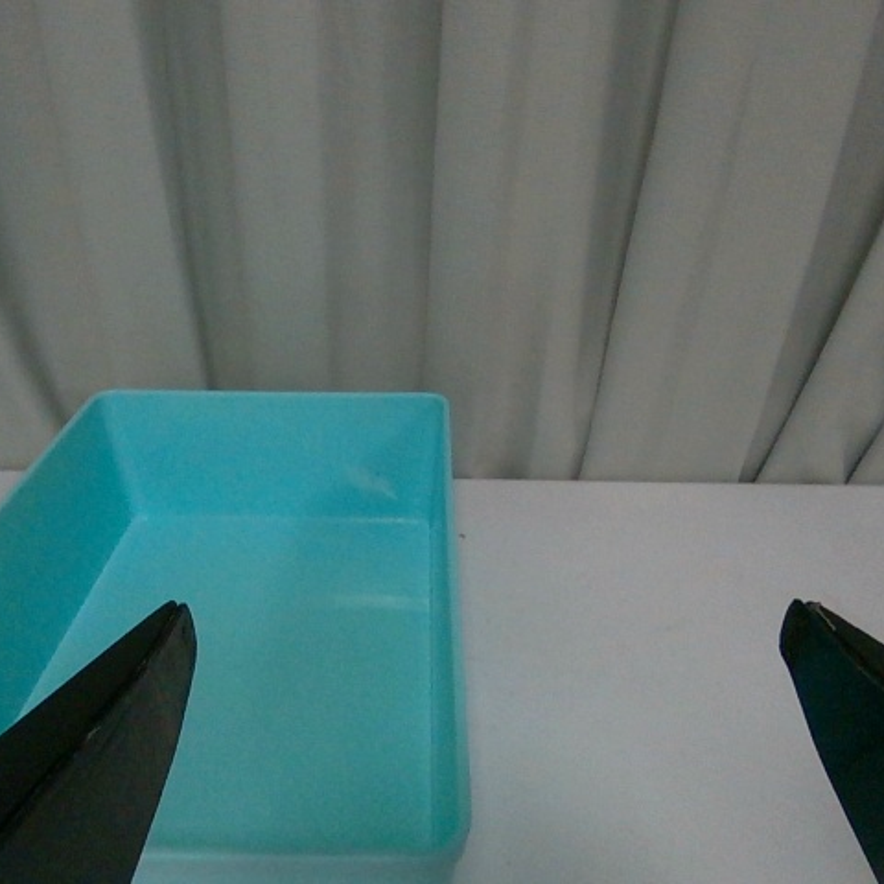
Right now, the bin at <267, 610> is 37.8 cm from the gripper tips.
